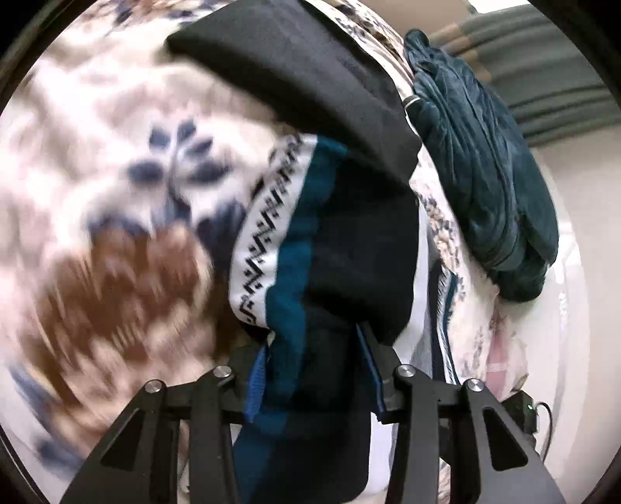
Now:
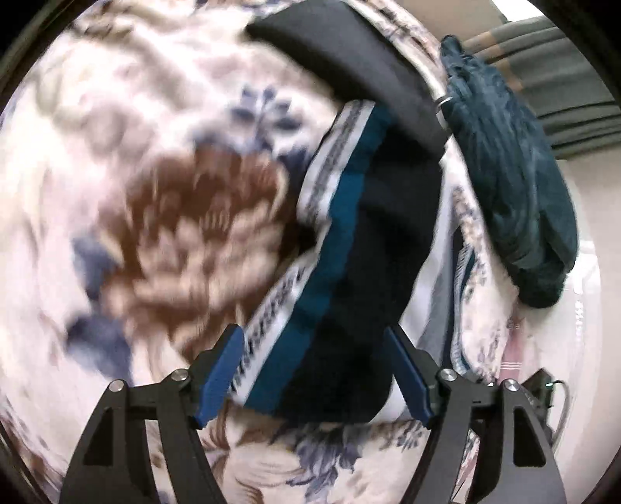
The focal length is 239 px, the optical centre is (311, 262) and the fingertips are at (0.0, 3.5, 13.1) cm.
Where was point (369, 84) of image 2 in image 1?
[321, 96]
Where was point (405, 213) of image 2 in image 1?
[369, 286]
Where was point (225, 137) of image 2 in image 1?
[125, 214]
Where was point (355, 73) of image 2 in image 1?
[303, 85]
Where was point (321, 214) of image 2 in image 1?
[259, 316]
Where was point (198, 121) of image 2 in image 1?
[93, 197]
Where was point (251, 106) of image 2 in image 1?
[159, 158]
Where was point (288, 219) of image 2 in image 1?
[221, 311]
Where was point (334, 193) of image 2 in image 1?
[272, 281]
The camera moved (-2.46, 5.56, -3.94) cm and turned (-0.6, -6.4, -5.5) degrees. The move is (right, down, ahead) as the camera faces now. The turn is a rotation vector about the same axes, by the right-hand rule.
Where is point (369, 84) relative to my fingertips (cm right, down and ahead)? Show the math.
Same point in image 1: (321, 96)
Lens distortion: too large to triangulate
Depth ≈ 20.3 cm
Right of the camera ≈ 6.3 cm
Down from the camera ≈ -19.6 cm
From the fingertips = (right, down, depth) − fingertips = (6.3, -19.6, 20.3) − (0.0, 3.5, 13.1) = (6.3, -23.1, 7.2) cm
Would closing now pinch that exact spot? no
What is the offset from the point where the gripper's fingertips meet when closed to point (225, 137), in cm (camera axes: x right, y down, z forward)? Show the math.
Same point in image 1: (125, 214)
Lens distortion: too large to triangulate
Depth ≈ 15.1 cm
Right of the camera ≈ -6.4 cm
Down from the camera ≈ -9.3 cm
From the fingertips = (right, down, depth) − fingertips = (-6.4, -9.3, 15.1) − (0.0, 3.5, 13.1) = (-6.4, -12.8, 2.0) cm
Would closing now pinch that exact spot? no
